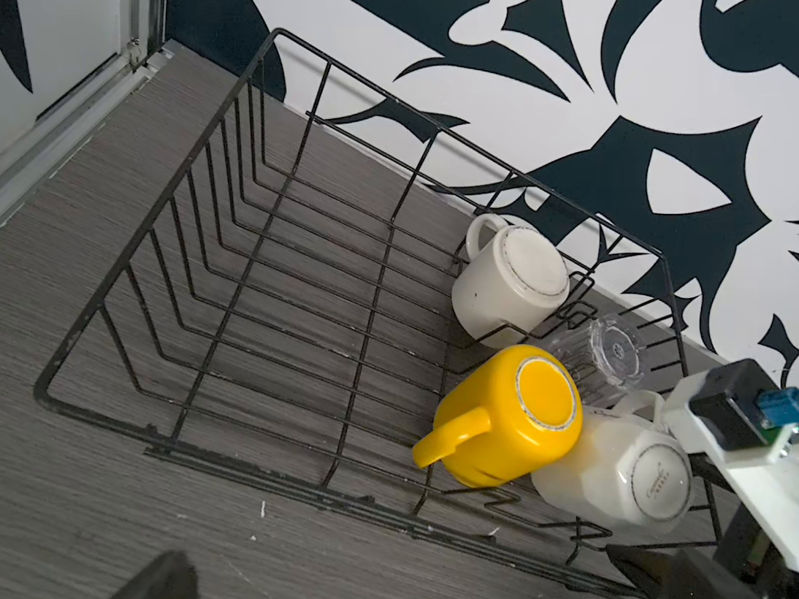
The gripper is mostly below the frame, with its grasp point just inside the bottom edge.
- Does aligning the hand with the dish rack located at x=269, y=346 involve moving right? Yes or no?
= No
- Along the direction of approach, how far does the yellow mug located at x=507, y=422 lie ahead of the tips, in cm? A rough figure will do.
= 19
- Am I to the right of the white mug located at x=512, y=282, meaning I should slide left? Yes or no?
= No
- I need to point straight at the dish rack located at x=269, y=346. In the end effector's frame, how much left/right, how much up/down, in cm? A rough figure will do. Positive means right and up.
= [-12, -12]
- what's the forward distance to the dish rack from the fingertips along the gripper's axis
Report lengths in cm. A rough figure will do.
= 27
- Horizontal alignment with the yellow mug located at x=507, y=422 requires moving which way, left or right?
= right
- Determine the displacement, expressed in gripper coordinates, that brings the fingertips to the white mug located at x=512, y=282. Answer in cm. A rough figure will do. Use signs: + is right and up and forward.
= [8, -8, 32]
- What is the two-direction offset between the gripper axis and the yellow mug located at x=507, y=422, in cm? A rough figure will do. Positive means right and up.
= [6, -12]
